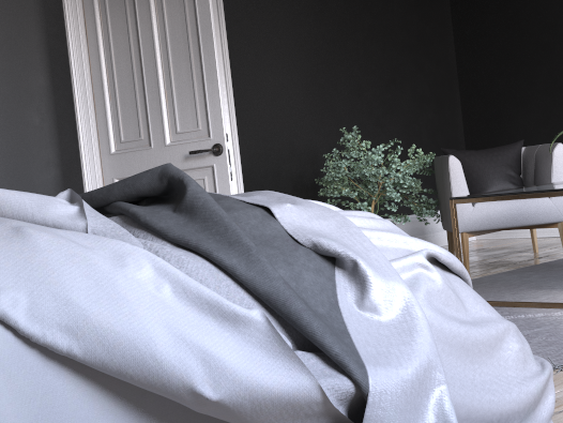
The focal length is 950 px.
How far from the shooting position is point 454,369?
2348 mm

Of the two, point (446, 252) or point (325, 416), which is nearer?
point (325, 416)

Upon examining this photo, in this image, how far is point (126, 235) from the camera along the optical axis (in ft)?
7.17

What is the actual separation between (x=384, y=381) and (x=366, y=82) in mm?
6421

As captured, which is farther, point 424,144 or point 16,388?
point 424,144

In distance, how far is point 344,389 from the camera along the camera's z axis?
205 cm

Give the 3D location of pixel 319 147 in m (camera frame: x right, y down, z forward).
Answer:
(0.31, -0.53, 7.88)

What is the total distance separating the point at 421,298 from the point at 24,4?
15.1ft

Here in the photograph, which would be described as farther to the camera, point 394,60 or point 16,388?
point 394,60

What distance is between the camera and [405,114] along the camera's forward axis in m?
8.62

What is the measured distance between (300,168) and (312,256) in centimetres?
542

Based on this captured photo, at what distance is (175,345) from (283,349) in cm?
23

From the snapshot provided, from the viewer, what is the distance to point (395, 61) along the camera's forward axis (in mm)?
8571

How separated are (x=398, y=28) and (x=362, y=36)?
495mm

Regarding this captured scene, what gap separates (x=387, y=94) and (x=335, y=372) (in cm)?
660

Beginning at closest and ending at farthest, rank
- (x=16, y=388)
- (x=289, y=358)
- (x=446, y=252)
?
(x=16, y=388) < (x=289, y=358) < (x=446, y=252)

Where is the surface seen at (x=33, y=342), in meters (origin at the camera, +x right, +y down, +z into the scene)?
(-0.50, 0.27, 1.90)

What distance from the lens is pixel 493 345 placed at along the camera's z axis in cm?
250

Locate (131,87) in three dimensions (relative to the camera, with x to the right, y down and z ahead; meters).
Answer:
(-1.01, -0.83, 6.29)

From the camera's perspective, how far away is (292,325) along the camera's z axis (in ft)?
6.92

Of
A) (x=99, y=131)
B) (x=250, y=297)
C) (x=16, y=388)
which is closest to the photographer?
(x=16, y=388)

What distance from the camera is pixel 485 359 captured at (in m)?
2.46

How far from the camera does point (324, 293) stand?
2239 mm
